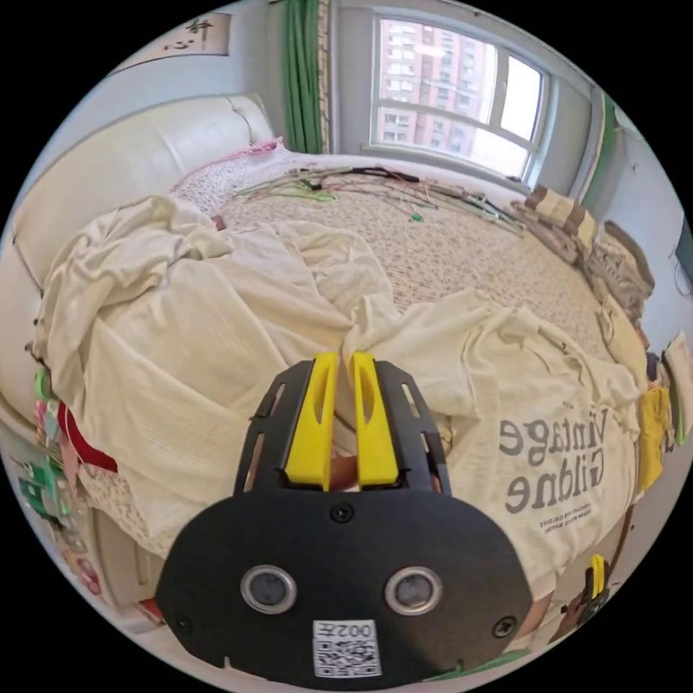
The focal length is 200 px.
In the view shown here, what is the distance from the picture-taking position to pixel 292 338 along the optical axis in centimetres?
19.6

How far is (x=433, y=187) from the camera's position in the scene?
0.709 m

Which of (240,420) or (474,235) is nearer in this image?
(240,420)

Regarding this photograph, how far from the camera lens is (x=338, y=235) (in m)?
0.389

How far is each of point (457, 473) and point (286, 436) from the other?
24.3cm

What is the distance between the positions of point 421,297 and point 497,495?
35.4 centimetres

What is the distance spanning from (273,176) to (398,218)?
0.669m

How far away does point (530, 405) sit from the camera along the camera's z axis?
0.832 feet

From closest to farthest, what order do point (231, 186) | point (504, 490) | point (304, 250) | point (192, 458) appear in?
point (192, 458) → point (504, 490) → point (304, 250) → point (231, 186)

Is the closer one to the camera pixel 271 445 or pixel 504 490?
pixel 271 445

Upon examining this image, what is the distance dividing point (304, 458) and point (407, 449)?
37 mm

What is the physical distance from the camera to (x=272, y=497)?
1.89 inches

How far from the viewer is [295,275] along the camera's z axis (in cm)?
26.2

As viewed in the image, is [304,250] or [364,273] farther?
[304,250]

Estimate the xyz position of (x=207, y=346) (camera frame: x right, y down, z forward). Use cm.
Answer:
(-13.6, -0.7, 16.5)

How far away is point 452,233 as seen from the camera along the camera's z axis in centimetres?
52.2

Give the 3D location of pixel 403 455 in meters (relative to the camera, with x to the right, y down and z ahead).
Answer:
(0.019, 0.036, 0.066)

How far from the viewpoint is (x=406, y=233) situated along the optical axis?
1.627ft

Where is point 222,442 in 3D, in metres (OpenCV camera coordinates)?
(-0.127, 0.087, 0.168)

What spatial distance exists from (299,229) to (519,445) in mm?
596

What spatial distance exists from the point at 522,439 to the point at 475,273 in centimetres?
36.9

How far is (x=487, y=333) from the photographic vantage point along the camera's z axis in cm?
32.8

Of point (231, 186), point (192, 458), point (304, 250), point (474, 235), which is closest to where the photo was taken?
point (192, 458)
